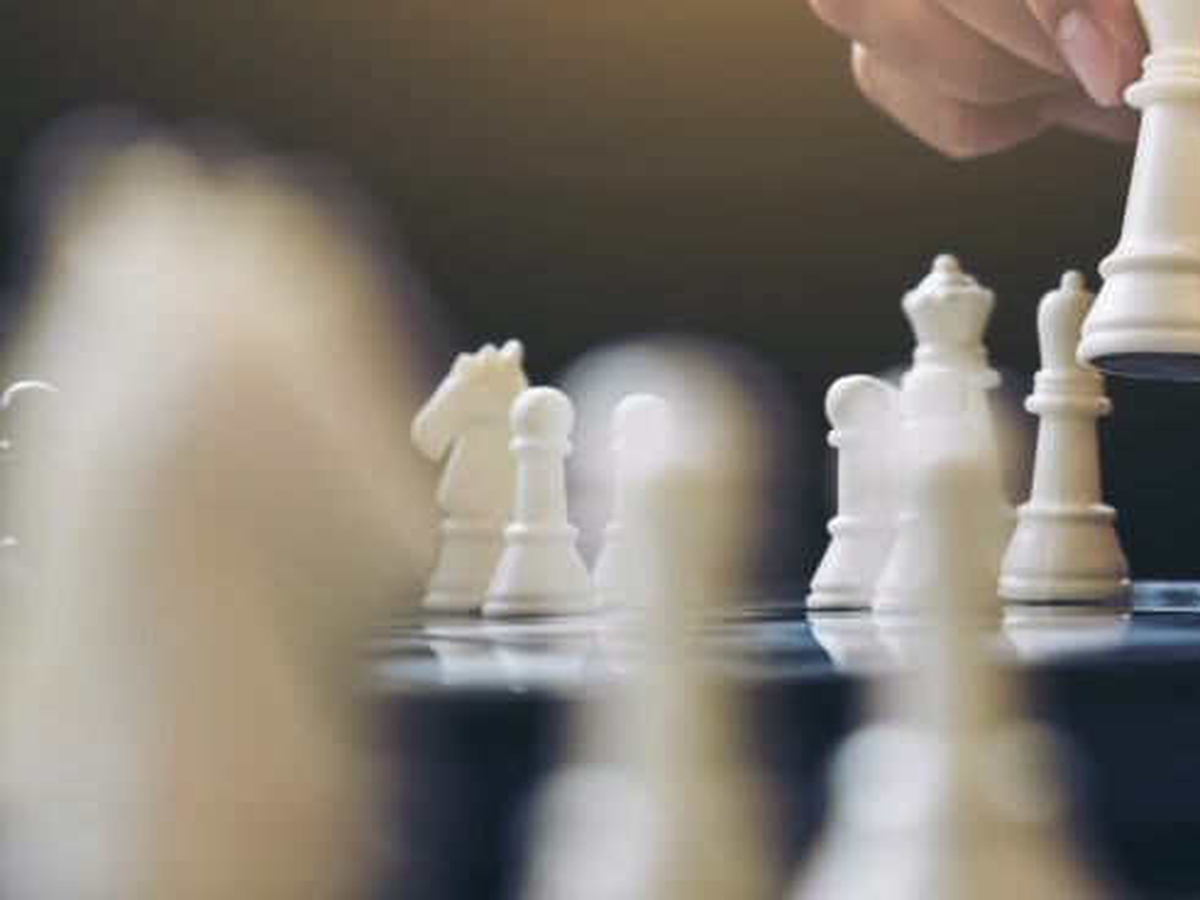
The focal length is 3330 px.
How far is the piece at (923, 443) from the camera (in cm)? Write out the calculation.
Endpoints: (942, 361), (909, 616)
Real size ≈ 4.2 cm
Apparent size = √((942 - 909)² + (616 - 361)²) = 257 px
Depth = focal length × real size / apparent size = 3330 × 4.2 / 257 = 54.4 cm
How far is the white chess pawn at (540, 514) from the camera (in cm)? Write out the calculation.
Endpoints: (537, 386), (537, 618)
Real size ≈ 4.1 cm
Apparent size = 618 - 386 = 232 px
Depth = focal length × real size / apparent size = 3330 × 4.1 / 232 = 58.8 cm
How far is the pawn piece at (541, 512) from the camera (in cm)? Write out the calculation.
Endpoints: (538, 387), (537, 618)
Real size ≈ 4.1 cm
Apparent size = √((538 - 537)² + (618 - 387)²) = 231 px
Depth = focal length × real size / apparent size = 3330 × 4.1 / 231 = 59.1 cm
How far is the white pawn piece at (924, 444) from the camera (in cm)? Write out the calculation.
Endpoints: (941, 360), (908, 616)
Real size ≈ 4.2 cm
Apparent size = √((941 - 908)² + (616 - 360)²) = 258 px
Depth = focal length × real size / apparent size = 3330 × 4.2 / 258 = 54.2 cm
